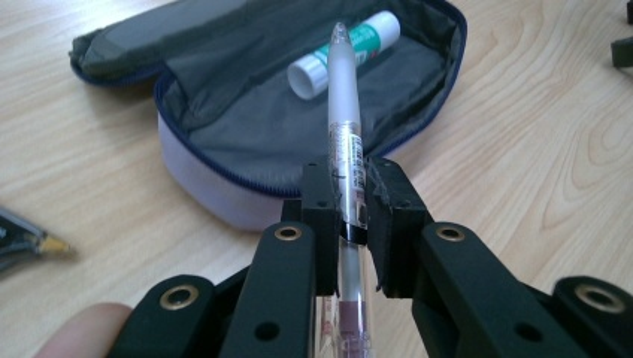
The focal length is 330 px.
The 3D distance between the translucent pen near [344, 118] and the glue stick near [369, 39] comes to 0.145 m.
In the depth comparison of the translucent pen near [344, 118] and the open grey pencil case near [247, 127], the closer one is the translucent pen.
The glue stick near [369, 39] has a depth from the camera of 0.227 m.
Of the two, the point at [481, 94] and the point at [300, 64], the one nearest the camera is the point at [300, 64].
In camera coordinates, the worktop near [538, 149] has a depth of 0.226 m.
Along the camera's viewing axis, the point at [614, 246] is 0.189 m out.
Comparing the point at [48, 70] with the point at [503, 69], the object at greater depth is the point at [503, 69].
